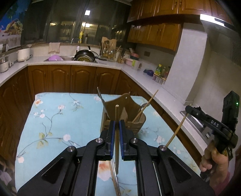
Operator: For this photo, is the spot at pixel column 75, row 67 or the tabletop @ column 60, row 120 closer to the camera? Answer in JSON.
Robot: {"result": "tabletop @ column 60, row 120"}
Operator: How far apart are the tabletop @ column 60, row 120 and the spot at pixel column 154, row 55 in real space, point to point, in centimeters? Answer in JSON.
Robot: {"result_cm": 159.7}
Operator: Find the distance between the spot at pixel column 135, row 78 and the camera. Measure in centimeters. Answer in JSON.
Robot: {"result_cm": 100.3}
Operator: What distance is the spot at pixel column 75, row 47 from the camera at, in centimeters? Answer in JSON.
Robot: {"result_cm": 135.2}
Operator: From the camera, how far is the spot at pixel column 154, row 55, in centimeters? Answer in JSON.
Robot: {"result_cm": 136.4}
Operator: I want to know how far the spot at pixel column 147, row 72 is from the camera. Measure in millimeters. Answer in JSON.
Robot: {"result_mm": 1390}
